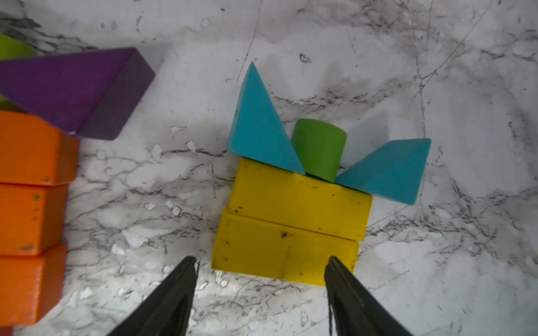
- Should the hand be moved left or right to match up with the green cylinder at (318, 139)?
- Right
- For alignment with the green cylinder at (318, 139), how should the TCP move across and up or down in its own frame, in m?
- 0.032 m to the right, 0.050 m up
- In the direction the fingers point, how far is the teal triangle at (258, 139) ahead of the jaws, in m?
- Roughly 0.022 m
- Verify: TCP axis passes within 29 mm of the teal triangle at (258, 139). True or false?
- False
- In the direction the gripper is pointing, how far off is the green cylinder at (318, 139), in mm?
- Roughly 44 mm
